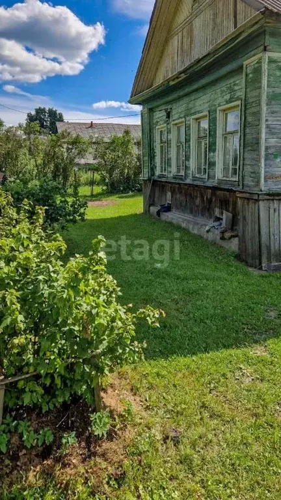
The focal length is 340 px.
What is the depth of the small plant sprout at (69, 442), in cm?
204.1
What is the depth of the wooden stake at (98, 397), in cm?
223.4
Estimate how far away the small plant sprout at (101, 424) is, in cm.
214.5
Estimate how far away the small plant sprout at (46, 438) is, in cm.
199.4
